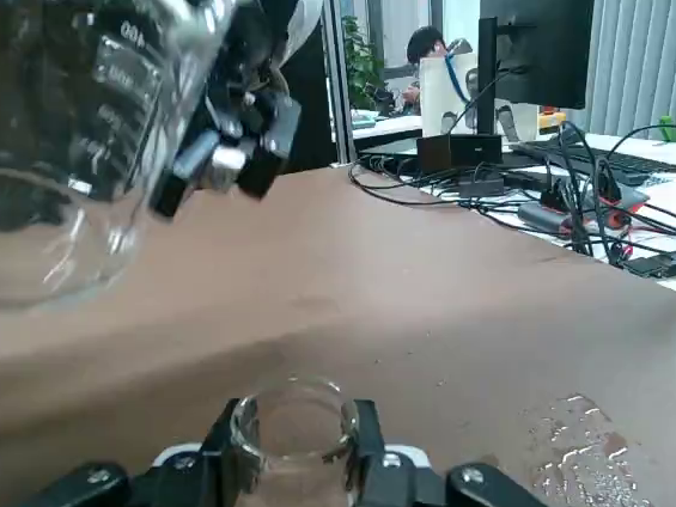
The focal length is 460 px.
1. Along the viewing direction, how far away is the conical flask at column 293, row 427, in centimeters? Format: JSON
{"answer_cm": 15.6}
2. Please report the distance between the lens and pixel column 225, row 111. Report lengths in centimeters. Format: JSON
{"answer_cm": 27.0}
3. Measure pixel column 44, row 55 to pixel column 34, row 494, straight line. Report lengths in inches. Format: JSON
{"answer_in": 11.4}
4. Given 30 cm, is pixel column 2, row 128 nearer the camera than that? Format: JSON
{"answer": true}
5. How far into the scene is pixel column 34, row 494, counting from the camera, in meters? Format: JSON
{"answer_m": 0.313}
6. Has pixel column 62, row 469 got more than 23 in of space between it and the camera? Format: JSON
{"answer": false}
